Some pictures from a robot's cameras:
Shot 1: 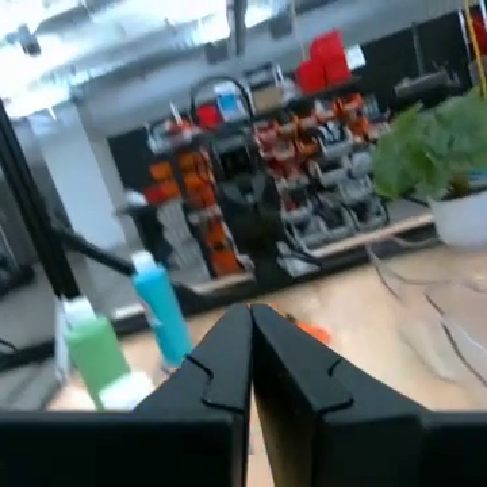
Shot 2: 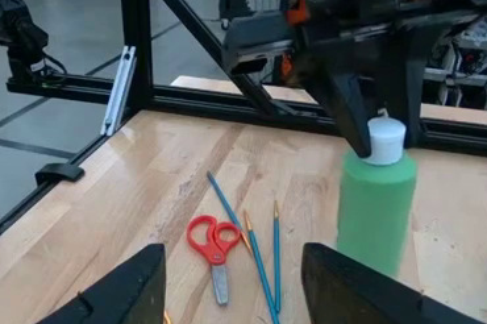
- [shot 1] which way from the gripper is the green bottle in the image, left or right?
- left
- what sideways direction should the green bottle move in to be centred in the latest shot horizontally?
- left
